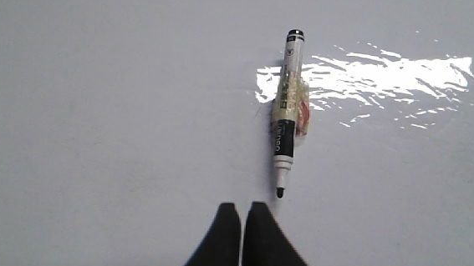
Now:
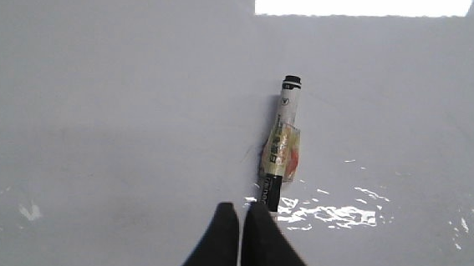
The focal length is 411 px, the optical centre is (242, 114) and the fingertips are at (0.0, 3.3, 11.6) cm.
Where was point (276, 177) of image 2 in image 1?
[288, 121]
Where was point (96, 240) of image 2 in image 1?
[103, 206]
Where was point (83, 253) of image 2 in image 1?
[89, 220]
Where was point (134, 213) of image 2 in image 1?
[143, 176]
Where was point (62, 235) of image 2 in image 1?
[67, 203]
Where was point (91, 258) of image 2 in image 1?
[97, 224]
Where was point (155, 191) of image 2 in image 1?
[165, 153]
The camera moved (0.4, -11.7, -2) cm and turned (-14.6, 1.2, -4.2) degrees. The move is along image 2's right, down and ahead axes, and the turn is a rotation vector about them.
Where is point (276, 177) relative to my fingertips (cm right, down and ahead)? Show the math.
In image 1: (288, 121)
Lens distortion: small
With the camera's turn undone = (288, 121) rotated by (14.6, -1.2, 4.2) degrees = (284, 18)
Parallax in y = 18 - 177 = -159 px
Pixels from centre = 18 - 114 = -96 px
Depth = (focal length * move down - pixels from centre * move ahead) / parallax = (411 * (-11.7) - (-96) * (-2)) / (-159) = (-4808.7 - 192) / (-159) = -5000.7 / (-159) = 31.5 cm
Right of the camera = (x - centre x) * depth / focal length = (276 - 242) * 31.5 / 411 = 2.6 cm
Down from the camera = (y - centre y) * depth / focal length = (177 - 114) * 31.5 / 411 = 4.8 cm
Offset = (right, down, depth) - fingertips = (2.6, 4.8, 31.5) - (0.0, 3.3, 11.6) = (2.6, 1.5, 19.9) cm
Between the fingers? no
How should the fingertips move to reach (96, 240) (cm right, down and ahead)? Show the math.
In image 1: (103, 206)
Lens distortion: small
With the camera's turn undone = (103, 206) rotated by (14.6, -1.2, 4.2) degrees = (94, 90)
Parallax in y = 90 - 240 = -150 px
Pixels from centre = 90 - 114 = -24 px
Depth = (focal length * move down - pixels from centre * move ahead) / parallax = (411 * (-11.7) - (-24) * (-2)) / (-150) = (-4808.7 - 48) / (-150) = -4856.7 / (-150) = 32.4 cm
Right of the camera: about -11.4 cm
Down from the camera: about 9.8 cm
Offset = (right, down, depth) - fingertips = (-11.4, 9.8, 32.4) - (0.0, 3.3, 11.6) = (-11.4, 6.5, 20.8) cm
Between the fingers? no
